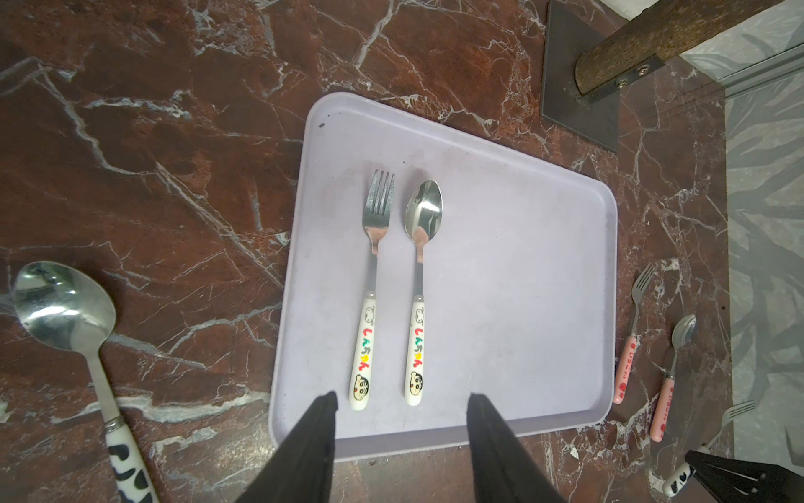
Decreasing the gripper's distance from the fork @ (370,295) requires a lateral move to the left.
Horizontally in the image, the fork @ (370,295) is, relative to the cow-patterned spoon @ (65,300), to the right.
